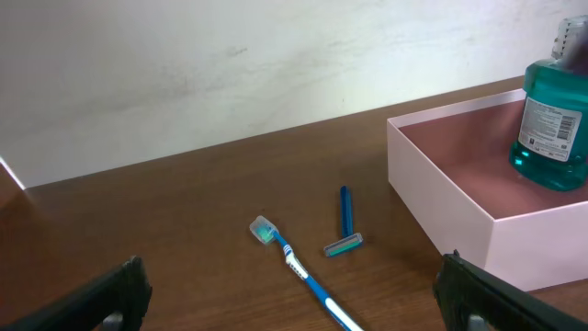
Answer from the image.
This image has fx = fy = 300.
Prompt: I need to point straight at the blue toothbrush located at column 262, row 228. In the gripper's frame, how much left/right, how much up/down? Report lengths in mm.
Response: left: 39 millimetres, down: 151 millimetres

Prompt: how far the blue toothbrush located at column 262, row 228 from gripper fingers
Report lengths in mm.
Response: about 267 millimetres

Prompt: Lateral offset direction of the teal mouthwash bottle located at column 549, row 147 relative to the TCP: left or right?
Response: right

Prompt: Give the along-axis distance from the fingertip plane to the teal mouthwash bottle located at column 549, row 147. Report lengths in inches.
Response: about 8.9 inches

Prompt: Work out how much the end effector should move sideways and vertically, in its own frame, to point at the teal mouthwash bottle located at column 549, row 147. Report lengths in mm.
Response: right: 276 millimetres, down: 50 millimetres

